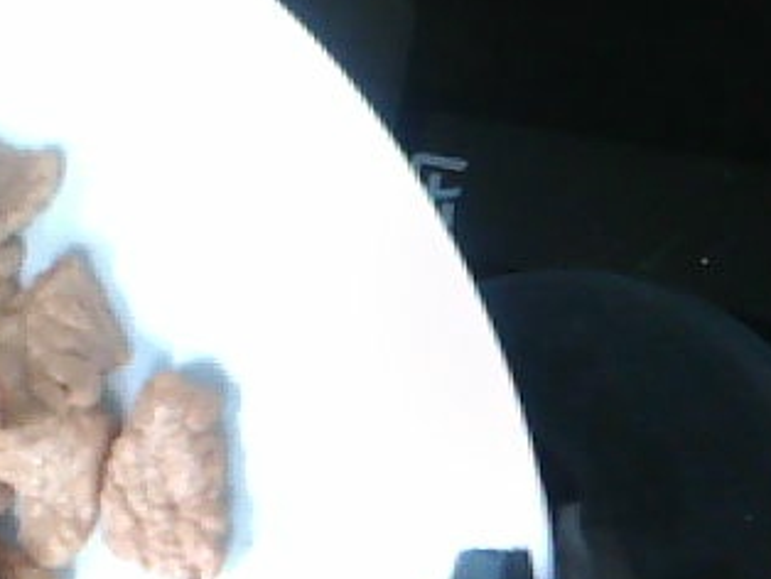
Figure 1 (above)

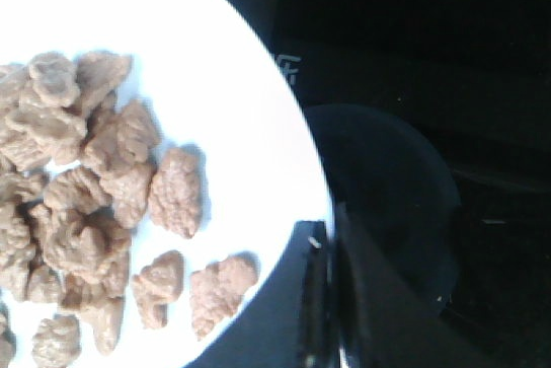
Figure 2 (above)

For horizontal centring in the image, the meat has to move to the right.
